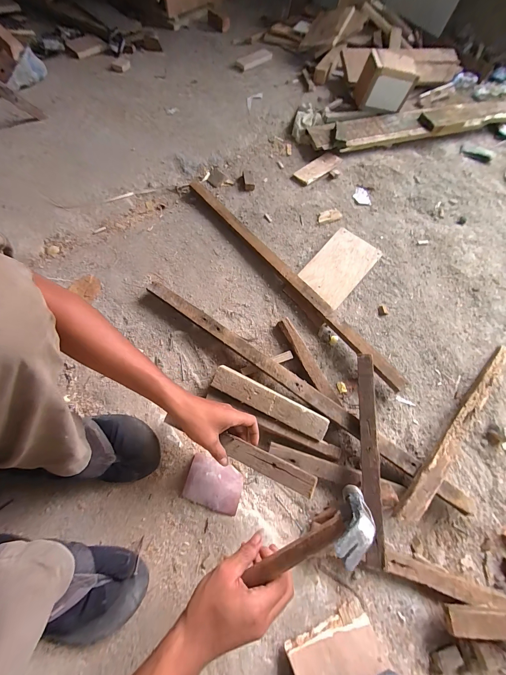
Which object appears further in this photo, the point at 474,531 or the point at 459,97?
the point at 459,97

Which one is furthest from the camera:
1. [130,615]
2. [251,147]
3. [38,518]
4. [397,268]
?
[251,147]

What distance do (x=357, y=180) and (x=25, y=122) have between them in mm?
1048

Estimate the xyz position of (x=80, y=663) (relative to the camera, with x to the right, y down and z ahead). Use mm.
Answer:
(-249, 470, 381)

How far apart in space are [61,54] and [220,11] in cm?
75.2

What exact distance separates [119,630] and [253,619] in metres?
0.269

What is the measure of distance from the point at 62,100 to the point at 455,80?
60.57 inches

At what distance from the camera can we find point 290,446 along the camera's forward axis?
1.675ft

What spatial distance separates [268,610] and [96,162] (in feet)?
3.482

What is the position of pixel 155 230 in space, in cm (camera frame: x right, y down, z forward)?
(-26.5, -29.2, 71.9)

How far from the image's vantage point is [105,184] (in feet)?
2.404

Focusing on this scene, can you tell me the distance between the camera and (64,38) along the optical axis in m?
1.042

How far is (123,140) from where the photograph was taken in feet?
2.665

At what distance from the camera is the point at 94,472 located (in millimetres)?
427

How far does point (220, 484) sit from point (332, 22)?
1.656 metres

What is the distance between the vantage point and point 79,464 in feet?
1.197

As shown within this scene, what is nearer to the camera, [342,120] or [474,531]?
[474,531]

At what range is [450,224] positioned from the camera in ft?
2.614

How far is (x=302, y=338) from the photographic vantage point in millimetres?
605

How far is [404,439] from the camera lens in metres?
0.536

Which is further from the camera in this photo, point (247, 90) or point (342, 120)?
point (247, 90)

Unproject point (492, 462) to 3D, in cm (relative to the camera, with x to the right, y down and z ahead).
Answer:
(47.7, 24.9, 52.7)

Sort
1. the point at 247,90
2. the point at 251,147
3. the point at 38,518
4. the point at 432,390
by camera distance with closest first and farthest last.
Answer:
the point at 38,518
the point at 432,390
the point at 251,147
the point at 247,90
